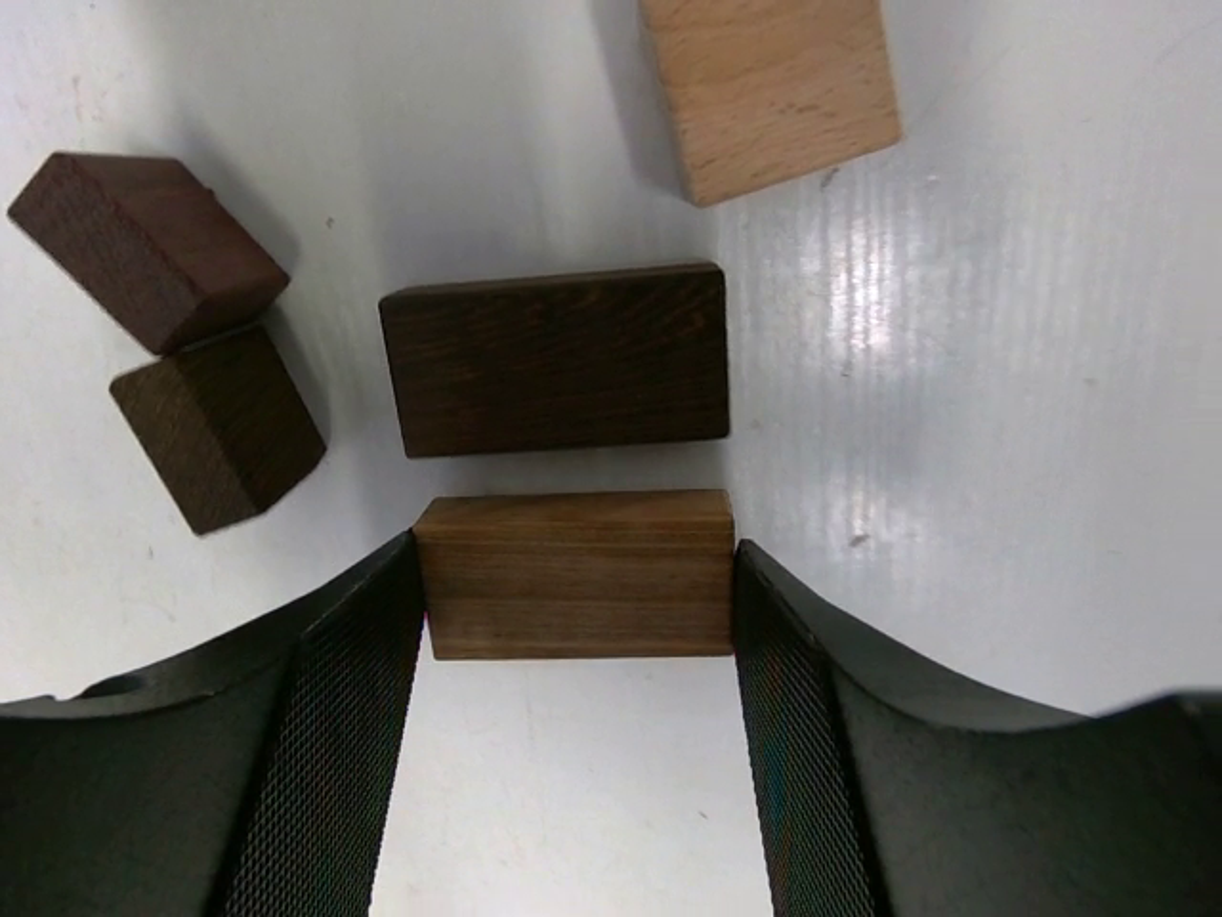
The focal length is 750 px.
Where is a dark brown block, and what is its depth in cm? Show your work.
Location: (592, 358)
Opposite edges: (391, 375), (726, 349)
Apparent span = √((726 - 391)² + (375 - 349)²) = 336 px
Real span ≈ 5.8 cm
Distance = focal length · real span / apparent span = 750 · 5.8 / 336 = 12.9 cm
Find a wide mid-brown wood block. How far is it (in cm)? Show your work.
Location: (562, 574)
Opposite edges: (425, 577), (730, 573)
Apparent span = √((730 - 425)² + (577 - 573)²) = 305 px
Real span ≈ 5.7 cm
Distance = focal length · real span / apparent span = 750 · 5.7 / 305 = 14.0 cm
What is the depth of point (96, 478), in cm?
15.5
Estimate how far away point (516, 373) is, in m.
0.129
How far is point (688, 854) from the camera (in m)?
0.185
